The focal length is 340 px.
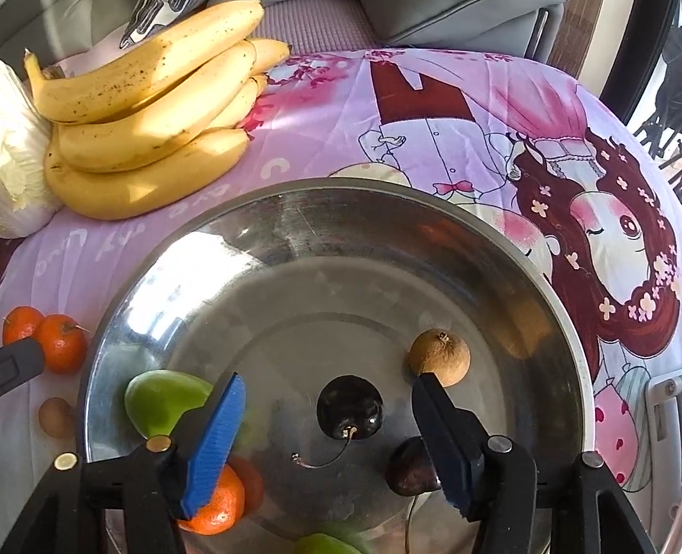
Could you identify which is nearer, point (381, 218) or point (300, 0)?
point (381, 218)

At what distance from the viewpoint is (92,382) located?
123 mm

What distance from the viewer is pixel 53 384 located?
0.151 meters

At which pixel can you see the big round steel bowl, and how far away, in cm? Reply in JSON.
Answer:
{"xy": [429, 242], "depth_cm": 16.4}

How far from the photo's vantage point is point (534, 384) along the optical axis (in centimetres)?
13.3

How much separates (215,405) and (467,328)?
0.122 metres

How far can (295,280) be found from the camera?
177 mm

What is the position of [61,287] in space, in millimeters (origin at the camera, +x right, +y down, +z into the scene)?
(-200, 6, 182)

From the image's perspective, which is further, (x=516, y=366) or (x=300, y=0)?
(x=300, y=0)

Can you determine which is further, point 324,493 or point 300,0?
point 300,0

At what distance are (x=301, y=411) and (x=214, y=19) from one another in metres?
0.239

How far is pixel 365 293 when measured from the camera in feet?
0.565

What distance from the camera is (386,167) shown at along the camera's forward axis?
21.2 cm

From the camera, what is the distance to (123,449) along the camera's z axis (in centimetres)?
12.4

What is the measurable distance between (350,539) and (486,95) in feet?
1.119

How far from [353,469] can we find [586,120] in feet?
1.146

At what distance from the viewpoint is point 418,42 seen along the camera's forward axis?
316 millimetres

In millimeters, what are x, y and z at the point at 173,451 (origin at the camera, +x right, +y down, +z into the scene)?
(-40, 42, 66)
